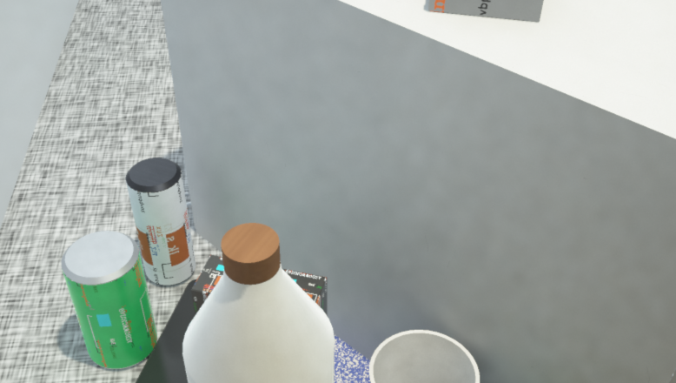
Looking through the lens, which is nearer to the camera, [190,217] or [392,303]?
[392,303]

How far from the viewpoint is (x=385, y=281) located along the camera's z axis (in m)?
0.634

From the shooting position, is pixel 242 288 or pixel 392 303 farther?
pixel 392 303

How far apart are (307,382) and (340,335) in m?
0.323

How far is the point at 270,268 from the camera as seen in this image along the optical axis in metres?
0.384

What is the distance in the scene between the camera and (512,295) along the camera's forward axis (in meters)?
0.533

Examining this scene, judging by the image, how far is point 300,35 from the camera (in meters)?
0.561

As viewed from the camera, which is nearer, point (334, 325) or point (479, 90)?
point (479, 90)

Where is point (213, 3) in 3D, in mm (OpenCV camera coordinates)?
(-103, -155, 619)

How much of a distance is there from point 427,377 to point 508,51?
0.295m

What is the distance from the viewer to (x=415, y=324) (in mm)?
633

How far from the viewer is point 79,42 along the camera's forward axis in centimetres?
119.4

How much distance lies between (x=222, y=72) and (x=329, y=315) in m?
0.252

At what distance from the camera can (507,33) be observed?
47.9 centimetres

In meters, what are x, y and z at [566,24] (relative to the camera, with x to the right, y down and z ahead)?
(0.148, -0.108, 0.489)

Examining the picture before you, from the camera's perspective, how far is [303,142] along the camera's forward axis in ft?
2.041

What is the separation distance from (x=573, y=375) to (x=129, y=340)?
386mm
